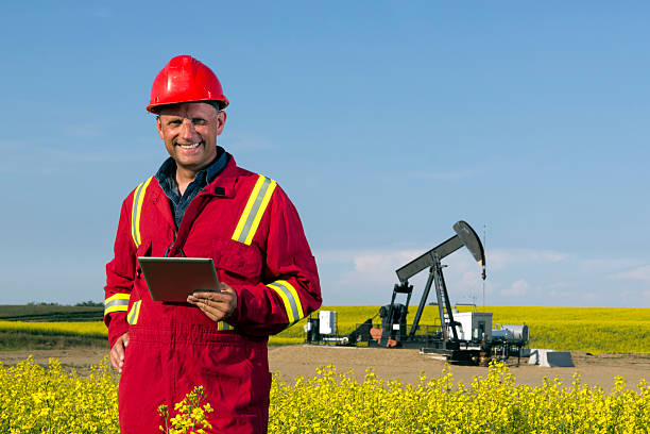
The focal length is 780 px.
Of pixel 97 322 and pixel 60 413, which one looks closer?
pixel 60 413

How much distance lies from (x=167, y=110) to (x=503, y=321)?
5117 centimetres

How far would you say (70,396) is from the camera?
8.12m

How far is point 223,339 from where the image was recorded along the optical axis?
313 cm

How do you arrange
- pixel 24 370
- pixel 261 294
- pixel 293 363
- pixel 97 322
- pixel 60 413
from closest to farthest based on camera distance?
pixel 261 294 < pixel 60 413 < pixel 24 370 < pixel 293 363 < pixel 97 322

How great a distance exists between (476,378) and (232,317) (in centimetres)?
608

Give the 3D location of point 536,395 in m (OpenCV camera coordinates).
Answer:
(2.37, 1.99, 8.67)

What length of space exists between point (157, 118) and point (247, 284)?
0.90m

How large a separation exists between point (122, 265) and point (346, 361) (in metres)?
22.8

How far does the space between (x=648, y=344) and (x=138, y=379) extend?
143 ft

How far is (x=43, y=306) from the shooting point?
69.6 metres

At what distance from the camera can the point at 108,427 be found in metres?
6.69

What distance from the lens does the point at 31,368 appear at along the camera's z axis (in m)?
10.4

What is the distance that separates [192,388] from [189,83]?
129cm

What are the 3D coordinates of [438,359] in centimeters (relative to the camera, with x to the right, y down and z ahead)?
(390, 489, 2672)

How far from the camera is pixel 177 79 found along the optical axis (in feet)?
11.0

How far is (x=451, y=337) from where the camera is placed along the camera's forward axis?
2752 centimetres

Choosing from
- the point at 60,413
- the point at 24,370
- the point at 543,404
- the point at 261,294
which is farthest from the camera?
the point at 24,370

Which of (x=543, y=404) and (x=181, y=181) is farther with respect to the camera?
(x=543, y=404)

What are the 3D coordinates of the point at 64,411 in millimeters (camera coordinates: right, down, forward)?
(-2205, 1639, 6559)

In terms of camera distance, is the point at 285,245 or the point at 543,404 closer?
the point at 285,245

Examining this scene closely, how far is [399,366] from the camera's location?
79.5 ft

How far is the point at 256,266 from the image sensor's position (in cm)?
326
